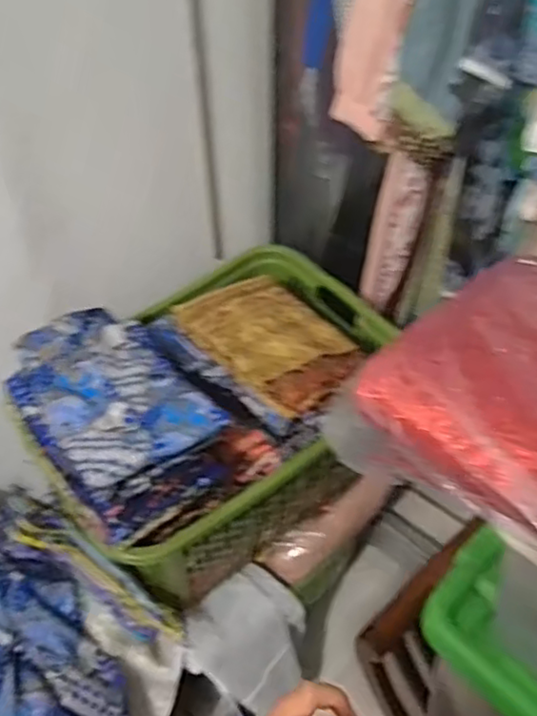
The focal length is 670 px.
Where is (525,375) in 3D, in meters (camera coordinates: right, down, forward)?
(0.247, 0.016, 0.642)

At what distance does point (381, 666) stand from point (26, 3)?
0.98 meters

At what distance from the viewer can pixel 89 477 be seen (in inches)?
29.63

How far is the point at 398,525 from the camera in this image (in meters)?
1.56

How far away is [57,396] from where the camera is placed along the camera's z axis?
0.87m

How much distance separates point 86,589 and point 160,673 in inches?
7.07

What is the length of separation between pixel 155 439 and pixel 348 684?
0.92 metres

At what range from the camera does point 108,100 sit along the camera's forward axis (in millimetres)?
969

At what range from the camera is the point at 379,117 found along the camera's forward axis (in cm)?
100.6

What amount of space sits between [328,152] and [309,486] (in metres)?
0.56

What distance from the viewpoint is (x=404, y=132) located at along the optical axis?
1.02 meters

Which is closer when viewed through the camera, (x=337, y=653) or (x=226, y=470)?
(x=226, y=470)

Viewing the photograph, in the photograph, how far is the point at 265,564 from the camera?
1212mm

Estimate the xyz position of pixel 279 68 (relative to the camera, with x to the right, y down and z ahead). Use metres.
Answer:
(0.018, -0.472, 1.074)

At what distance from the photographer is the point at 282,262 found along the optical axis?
119.3 cm

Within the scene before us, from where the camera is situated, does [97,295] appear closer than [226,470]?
No

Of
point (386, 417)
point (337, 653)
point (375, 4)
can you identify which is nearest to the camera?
point (386, 417)

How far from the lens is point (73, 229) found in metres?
1.04

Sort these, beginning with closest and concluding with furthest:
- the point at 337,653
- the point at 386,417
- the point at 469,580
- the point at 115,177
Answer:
the point at 386,417, the point at 469,580, the point at 115,177, the point at 337,653

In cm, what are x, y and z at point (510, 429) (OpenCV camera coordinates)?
(22.0, 6.4, 60.4)

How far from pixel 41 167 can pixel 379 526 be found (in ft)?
3.54

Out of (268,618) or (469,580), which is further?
(268,618)

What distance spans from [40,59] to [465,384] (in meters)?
0.68
